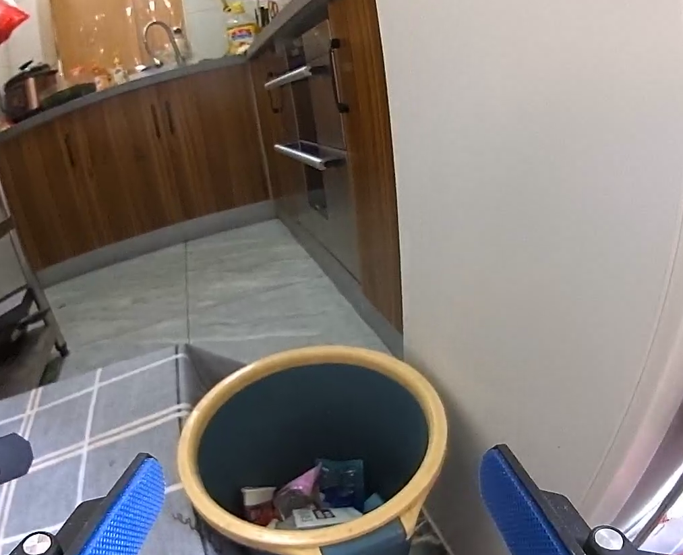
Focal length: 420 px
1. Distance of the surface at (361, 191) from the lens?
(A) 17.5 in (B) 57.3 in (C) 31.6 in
C
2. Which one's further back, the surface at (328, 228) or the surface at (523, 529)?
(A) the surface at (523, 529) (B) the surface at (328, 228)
B
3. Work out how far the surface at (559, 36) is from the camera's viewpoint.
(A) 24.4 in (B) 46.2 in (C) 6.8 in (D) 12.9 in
C
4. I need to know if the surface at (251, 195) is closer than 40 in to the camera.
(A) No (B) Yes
A
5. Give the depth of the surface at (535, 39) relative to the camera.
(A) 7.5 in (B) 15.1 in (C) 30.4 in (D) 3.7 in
A
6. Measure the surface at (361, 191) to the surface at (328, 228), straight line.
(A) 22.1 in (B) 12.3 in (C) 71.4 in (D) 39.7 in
B
